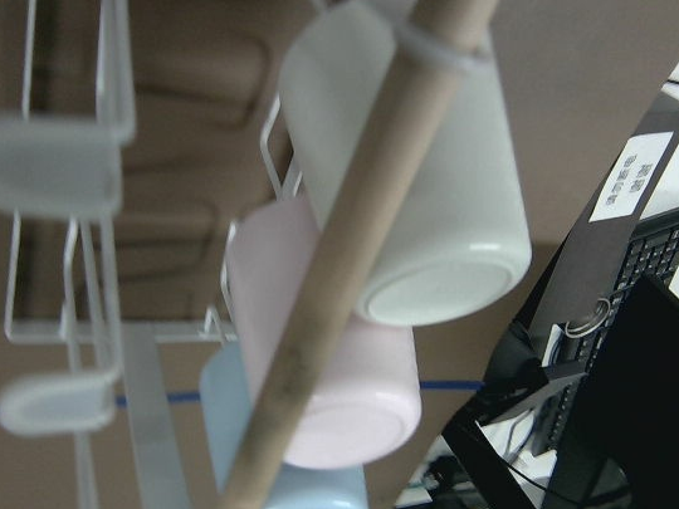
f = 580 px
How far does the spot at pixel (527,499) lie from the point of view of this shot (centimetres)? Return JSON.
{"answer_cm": 59.0}
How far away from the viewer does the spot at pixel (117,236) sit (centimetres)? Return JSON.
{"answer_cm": 30.0}
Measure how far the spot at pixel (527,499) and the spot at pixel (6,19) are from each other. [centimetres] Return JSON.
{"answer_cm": 59.4}
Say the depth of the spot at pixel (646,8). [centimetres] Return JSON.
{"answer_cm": 33.7}
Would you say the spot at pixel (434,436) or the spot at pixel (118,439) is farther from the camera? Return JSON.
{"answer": "spot at pixel (434,436)"}
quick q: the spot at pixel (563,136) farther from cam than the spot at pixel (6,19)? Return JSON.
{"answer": true}
